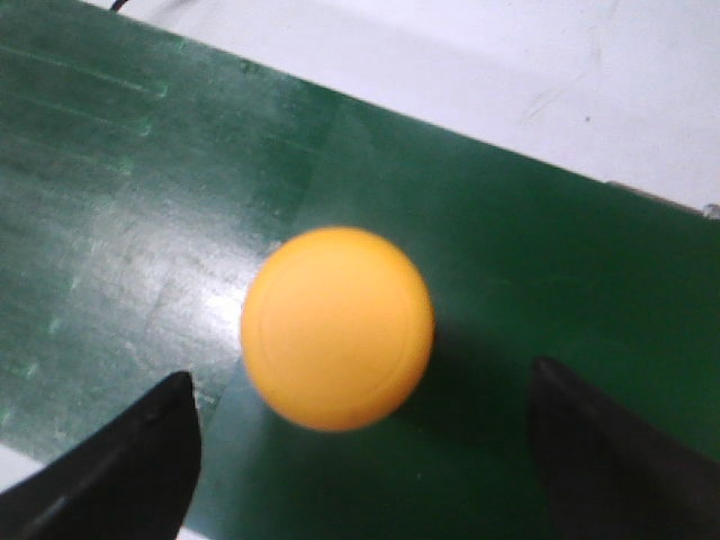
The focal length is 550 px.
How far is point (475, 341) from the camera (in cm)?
17.9
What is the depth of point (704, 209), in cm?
25.5
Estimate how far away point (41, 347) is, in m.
0.18
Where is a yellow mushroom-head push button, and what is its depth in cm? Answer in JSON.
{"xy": [335, 321], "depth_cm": 10.1}
